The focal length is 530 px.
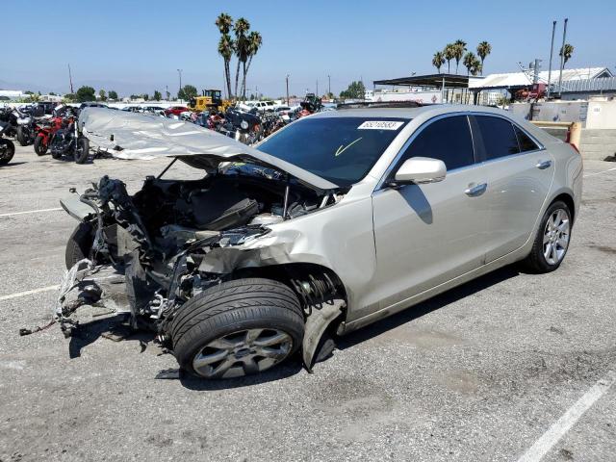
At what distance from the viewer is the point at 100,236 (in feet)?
12.1

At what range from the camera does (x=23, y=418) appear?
281cm

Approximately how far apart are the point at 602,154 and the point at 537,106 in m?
10.8

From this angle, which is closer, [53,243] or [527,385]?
[527,385]

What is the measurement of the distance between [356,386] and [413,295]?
0.80 meters

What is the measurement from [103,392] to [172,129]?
65.8 inches

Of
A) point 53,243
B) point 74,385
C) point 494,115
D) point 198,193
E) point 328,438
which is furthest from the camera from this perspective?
point 53,243

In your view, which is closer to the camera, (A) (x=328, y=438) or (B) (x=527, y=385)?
(A) (x=328, y=438)

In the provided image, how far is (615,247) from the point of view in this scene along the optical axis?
606 cm

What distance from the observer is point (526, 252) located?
4.67m

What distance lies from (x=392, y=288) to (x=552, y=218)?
2285 mm

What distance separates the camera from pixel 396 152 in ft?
11.7

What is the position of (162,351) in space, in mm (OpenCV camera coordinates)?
(-958, 794, 3469)

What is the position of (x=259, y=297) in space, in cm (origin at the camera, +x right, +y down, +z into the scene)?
(-26, 36, 287)

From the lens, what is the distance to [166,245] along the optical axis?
3.48m

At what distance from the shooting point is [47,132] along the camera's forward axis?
613 inches

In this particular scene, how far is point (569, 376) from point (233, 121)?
16.5 meters

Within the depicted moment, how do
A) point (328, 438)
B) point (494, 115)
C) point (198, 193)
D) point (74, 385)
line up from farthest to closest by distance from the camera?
point (494, 115), point (198, 193), point (74, 385), point (328, 438)

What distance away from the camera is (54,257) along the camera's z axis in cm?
556

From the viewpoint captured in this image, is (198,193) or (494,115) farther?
(494,115)

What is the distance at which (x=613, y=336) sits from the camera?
3797mm

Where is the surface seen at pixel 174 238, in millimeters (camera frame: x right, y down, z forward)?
(-883, 48, 3494)

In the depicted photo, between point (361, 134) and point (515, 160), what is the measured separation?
1405 mm
